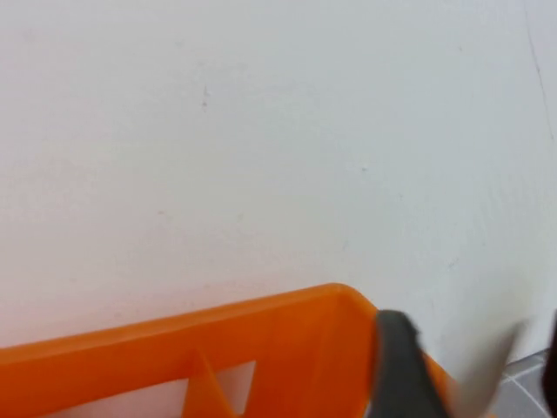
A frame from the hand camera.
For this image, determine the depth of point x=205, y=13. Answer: Approximately 17.1 centimeters.
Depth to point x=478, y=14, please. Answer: About 23.0 centimeters.
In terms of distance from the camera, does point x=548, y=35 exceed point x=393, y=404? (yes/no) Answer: Yes
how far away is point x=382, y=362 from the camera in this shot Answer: It's roughly 8.8 centimeters from the lens.
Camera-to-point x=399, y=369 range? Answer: The depth is 8.5 centimeters.
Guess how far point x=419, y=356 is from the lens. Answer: 8.8 centimeters.
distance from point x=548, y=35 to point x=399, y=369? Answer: It comes to 23.5 centimeters.
